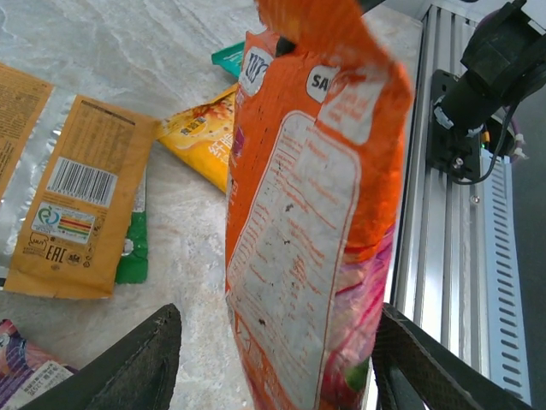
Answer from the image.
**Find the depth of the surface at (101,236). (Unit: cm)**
26.1 cm.

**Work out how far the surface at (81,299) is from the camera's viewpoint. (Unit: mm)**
244 mm.

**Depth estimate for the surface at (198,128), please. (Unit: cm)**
34.0 cm.

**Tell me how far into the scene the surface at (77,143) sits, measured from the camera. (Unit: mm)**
267 mm.

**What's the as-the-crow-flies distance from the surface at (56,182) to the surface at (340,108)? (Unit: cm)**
25.0 cm.

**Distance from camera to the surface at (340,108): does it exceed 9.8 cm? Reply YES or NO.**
NO.

